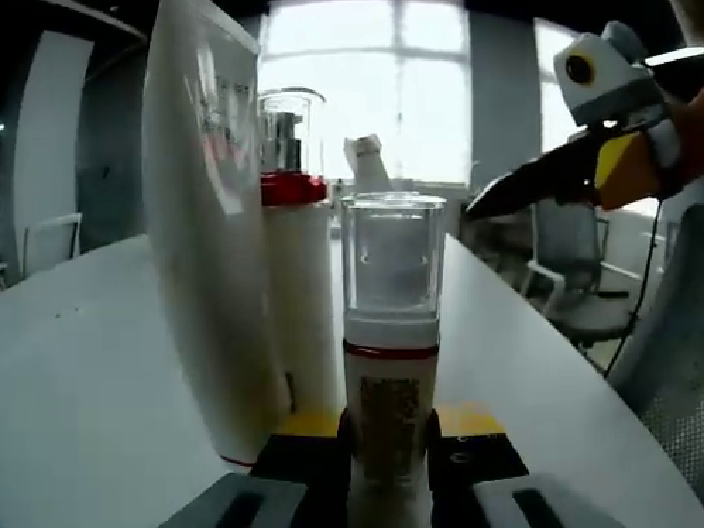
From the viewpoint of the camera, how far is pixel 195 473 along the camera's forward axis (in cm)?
10.7

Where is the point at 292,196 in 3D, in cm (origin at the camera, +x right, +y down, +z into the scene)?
(-2.3, -2.6, 11.1)

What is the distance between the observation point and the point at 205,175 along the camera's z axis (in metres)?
0.06

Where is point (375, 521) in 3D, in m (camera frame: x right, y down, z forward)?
(0.007, 0.106, 0.089)

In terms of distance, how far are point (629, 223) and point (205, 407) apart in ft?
10.93

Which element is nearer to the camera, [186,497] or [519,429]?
[186,497]

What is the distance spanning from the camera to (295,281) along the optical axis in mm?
113

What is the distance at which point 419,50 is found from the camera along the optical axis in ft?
6.18

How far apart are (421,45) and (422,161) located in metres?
1.00

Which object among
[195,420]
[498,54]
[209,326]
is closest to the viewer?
[209,326]

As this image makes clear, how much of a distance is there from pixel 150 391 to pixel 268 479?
6.48 inches

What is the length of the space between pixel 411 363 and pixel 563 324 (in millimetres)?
1217

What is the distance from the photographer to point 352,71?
1.99 meters

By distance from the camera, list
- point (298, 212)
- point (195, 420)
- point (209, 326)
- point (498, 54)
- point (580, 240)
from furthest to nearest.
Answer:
1. point (498, 54)
2. point (580, 240)
3. point (195, 420)
4. point (298, 212)
5. point (209, 326)

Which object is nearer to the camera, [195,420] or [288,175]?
[288,175]

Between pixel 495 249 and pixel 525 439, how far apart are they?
2068mm

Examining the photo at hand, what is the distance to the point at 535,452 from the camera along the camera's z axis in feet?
0.37

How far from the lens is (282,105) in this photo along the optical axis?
111mm

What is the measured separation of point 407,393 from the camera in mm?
81

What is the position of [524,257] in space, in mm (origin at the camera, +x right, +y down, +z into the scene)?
(1236, -59, 1904)

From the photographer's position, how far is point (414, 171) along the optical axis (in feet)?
7.10

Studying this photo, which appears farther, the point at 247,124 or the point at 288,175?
the point at 288,175

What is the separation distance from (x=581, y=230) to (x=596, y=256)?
0.19 m
